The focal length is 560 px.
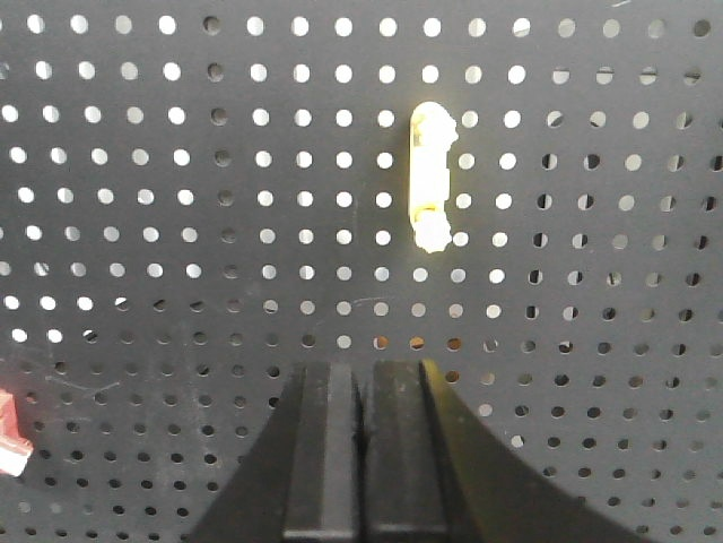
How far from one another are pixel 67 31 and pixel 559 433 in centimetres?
26.4

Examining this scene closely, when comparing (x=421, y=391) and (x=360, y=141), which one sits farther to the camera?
(x=360, y=141)

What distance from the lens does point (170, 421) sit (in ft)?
0.870

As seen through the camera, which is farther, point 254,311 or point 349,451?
point 254,311

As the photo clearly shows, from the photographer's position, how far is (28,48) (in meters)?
0.212

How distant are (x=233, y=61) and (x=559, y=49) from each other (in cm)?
12.0

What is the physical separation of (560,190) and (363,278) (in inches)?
3.42

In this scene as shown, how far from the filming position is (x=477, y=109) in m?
0.214

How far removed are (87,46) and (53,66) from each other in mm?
16

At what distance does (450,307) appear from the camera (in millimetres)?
240

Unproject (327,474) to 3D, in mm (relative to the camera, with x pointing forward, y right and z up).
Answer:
(78, -5, -30)

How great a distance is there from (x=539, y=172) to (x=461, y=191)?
0.031m

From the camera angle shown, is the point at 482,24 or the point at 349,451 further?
the point at 482,24

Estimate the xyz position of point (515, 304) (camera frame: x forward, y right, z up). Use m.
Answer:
(0.239, 0.066, -0.021)

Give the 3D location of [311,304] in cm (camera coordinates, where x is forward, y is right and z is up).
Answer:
(24.3, -2.2, -2.2)

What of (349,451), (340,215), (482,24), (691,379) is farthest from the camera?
(691,379)

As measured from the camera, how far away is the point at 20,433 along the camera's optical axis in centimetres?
26.8

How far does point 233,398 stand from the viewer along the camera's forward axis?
260 millimetres

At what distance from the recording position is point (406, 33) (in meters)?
0.207

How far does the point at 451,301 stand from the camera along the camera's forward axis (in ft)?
0.786

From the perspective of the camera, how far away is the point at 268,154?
0.728 feet

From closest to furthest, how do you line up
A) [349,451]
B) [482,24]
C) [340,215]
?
[349,451] < [482,24] < [340,215]

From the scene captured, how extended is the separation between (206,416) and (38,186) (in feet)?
0.404
